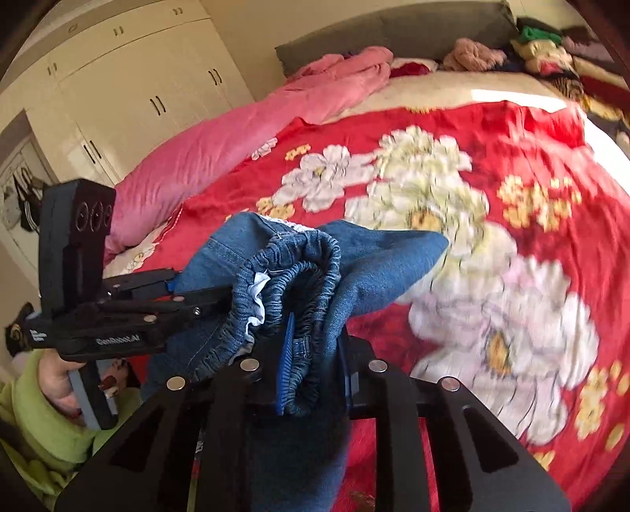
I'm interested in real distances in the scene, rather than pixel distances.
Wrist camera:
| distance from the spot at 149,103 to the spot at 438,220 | 2.58 m |
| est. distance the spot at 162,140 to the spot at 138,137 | 0.26 m |
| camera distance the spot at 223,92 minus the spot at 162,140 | 0.35 m |
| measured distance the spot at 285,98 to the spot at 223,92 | 2.23 m |
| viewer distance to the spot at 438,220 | 0.20 m |
